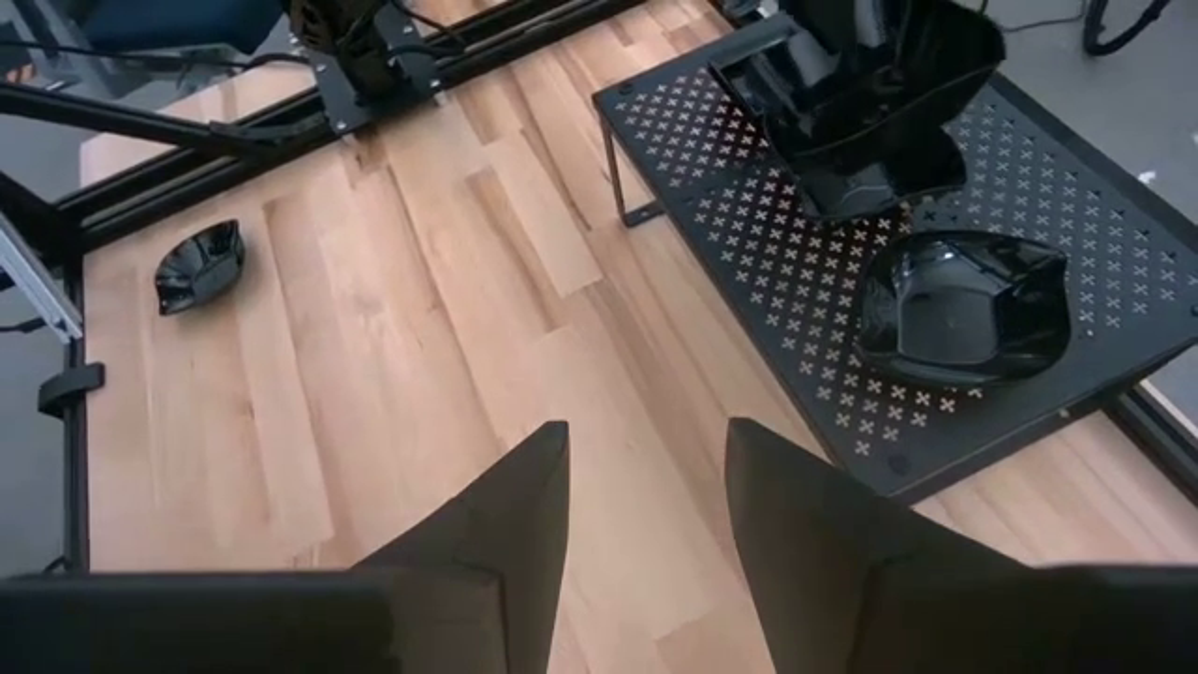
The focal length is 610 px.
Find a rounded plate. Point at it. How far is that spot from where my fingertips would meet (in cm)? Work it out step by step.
Where the fingertips would meet: at (653, 444), depth ≈ 10.9 cm
Rounded plate: at (964, 309), depth ≈ 30.0 cm
Ahead = object depth − fingertip depth = 30.0 − 10.9 = 19.1 cm
Right of the fingertips ≈ 17.4 cm
Down from the fingertips ≈ -3.4 cm
Straight-line distance = √(ahead² + right² + down²) = √(19.1² + 17.4² + (-3.4)²) = 26.1 cm
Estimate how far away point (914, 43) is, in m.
0.28
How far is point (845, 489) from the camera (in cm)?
7.7
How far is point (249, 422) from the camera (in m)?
0.51
